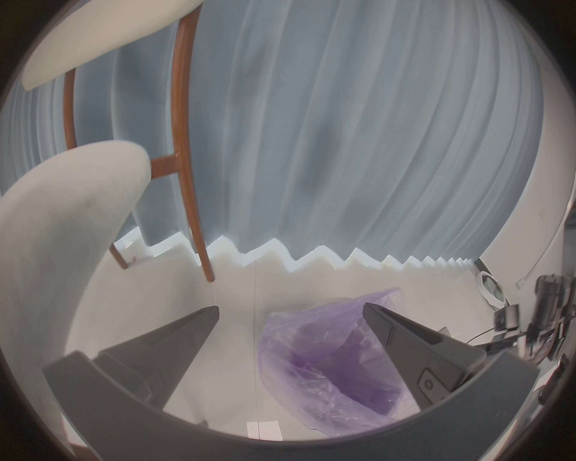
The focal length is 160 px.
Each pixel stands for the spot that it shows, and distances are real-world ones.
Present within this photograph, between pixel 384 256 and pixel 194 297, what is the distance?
2.623 ft

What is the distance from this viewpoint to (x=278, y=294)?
0.50 metres

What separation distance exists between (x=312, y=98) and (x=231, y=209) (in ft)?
1.32

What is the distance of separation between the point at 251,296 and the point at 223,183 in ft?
1.22

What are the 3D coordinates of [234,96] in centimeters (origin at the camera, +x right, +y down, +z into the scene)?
(-13.2, -33.2, 30.0)

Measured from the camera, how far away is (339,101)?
0.961 feet

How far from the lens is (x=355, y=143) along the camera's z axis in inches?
13.81

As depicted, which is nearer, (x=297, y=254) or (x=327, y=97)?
(x=327, y=97)

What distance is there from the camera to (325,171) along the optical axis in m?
0.38

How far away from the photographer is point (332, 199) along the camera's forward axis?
1.508 ft

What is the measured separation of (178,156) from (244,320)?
436 millimetres

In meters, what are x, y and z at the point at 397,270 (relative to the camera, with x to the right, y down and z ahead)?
(0.592, 0.215, 0.716)

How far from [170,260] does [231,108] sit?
0.53m

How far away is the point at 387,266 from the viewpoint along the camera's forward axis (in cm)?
72.8

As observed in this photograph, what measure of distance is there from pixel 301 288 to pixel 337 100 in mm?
579

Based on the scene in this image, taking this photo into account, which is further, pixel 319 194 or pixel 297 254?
pixel 297 254

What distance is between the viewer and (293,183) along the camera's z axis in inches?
19.15

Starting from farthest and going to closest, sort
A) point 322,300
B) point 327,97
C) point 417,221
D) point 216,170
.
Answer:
1. point 417,221
2. point 322,300
3. point 216,170
4. point 327,97

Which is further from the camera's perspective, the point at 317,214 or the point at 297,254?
the point at 297,254

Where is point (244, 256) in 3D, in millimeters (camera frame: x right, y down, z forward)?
(-164, 99, 585)

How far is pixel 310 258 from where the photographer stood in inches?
25.97

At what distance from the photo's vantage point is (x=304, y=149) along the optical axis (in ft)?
1.36

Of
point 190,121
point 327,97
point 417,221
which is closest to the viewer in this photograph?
point 190,121
